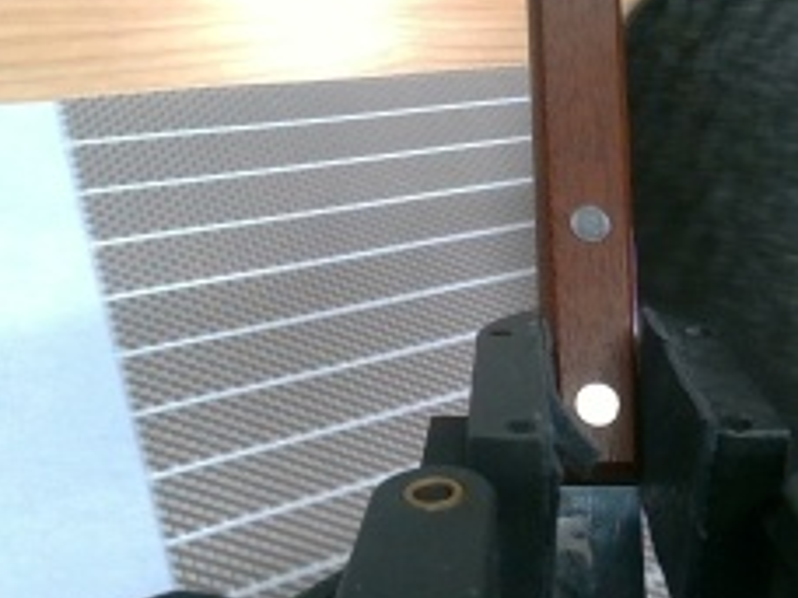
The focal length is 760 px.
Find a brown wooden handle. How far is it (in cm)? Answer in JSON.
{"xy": [579, 68], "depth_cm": 11.2}
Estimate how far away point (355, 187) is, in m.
0.18
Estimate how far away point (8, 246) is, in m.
0.15
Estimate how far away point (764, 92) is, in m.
0.22
